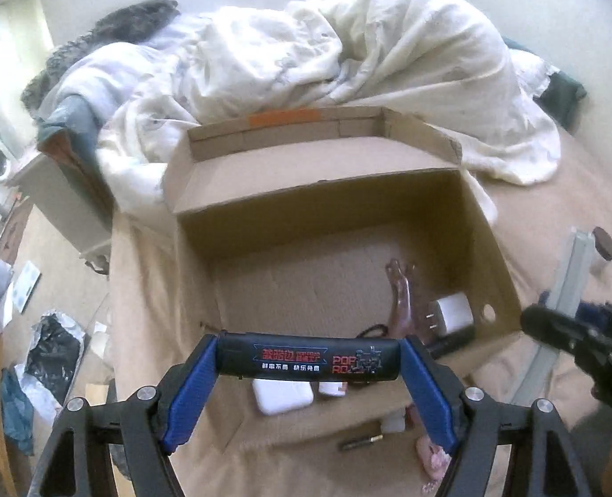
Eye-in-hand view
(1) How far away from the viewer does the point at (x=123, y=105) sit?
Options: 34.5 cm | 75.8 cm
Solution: 34.5 cm
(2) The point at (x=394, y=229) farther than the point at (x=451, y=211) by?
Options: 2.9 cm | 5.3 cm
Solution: 5.3 cm
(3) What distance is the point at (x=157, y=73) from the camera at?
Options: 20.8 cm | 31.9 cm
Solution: 31.9 cm
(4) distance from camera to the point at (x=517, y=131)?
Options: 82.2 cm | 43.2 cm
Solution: 43.2 cm
